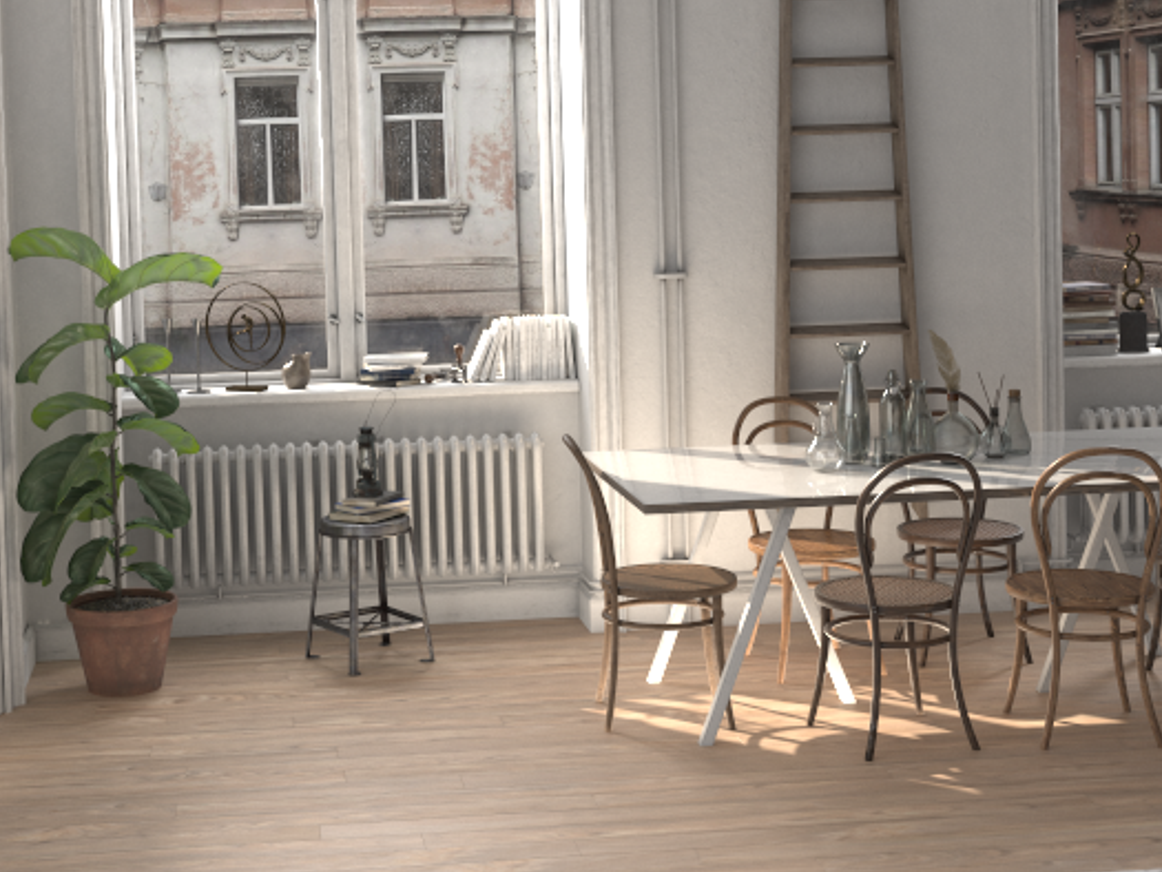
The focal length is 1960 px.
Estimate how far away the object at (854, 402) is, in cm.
656.4
